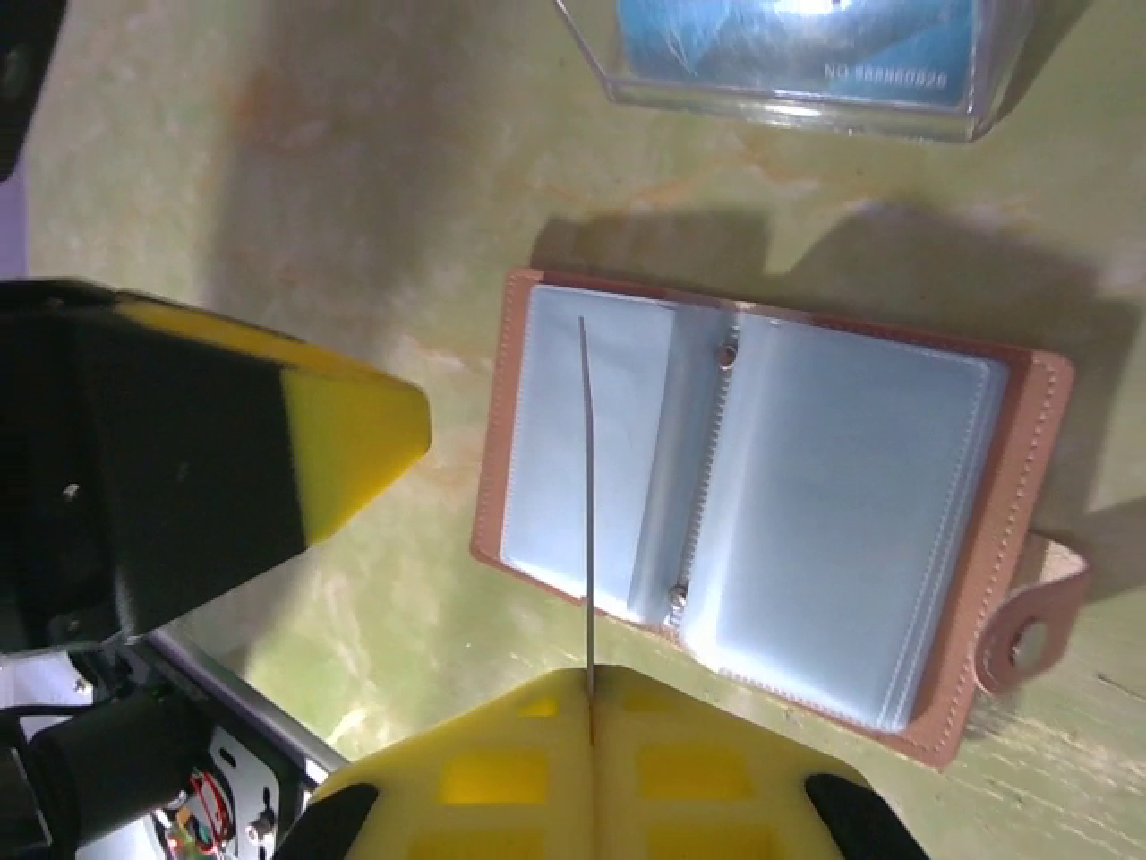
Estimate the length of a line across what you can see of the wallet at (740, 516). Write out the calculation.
Actual size ≈ 17.5 cm
Endpoints: (482, 473), (1089, 575)
Apparent size = sqrt((1089 - 482)^2 + (575 - 473)^2) = 616 px
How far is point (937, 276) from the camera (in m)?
0.166
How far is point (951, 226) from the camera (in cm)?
16.4
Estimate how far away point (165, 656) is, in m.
0.402
